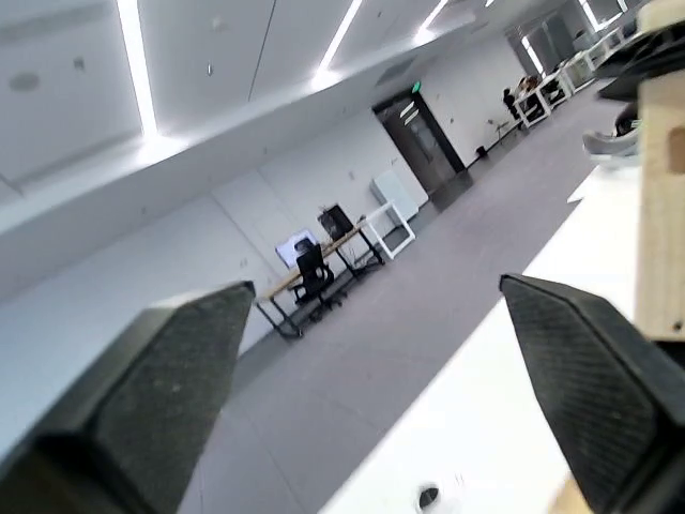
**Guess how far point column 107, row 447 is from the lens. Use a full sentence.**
Point column 107, row 447 is at a depth of 4.7 centimeters.

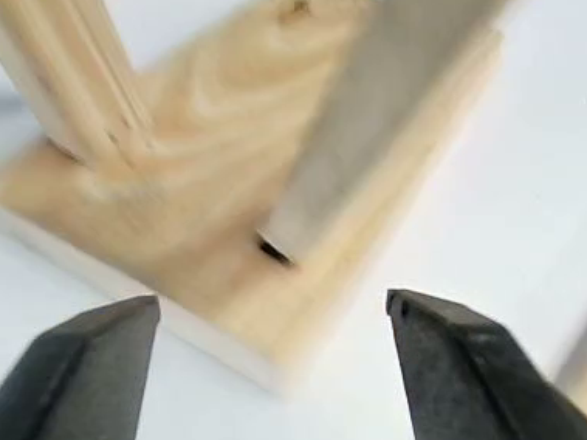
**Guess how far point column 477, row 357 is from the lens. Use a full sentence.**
Point column 477, row 357 is at a depth of 6.6 centimeters.

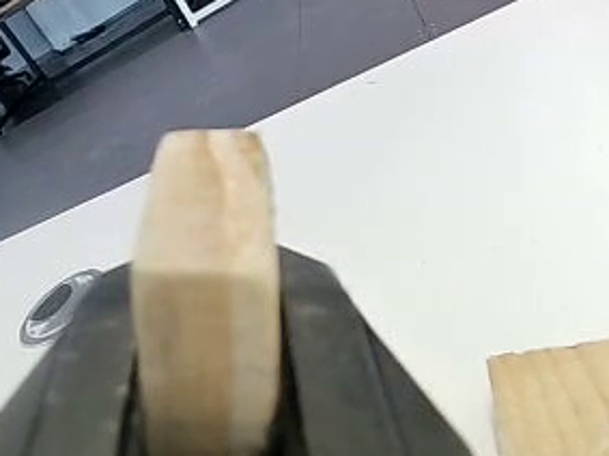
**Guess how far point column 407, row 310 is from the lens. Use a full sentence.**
Point column 407, row 310 is at a depth of 24.3 centimeters.

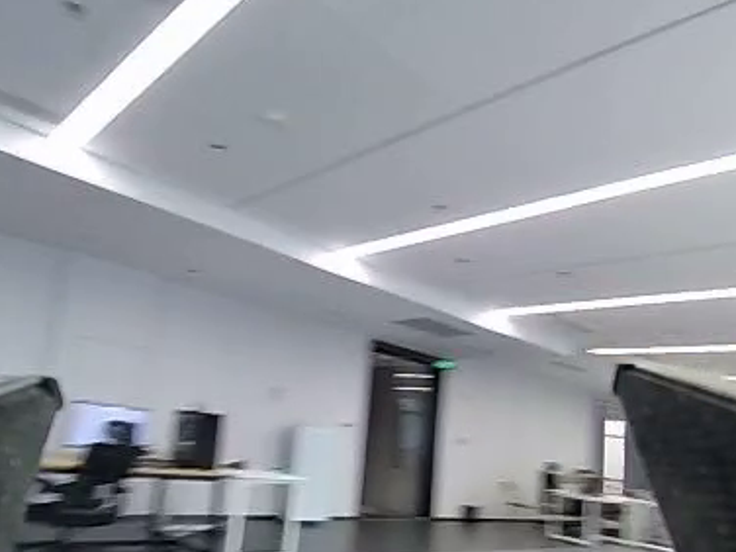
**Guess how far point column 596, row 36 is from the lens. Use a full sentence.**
Point column 596, row 36 is at a depth of 234.4 centimeters.

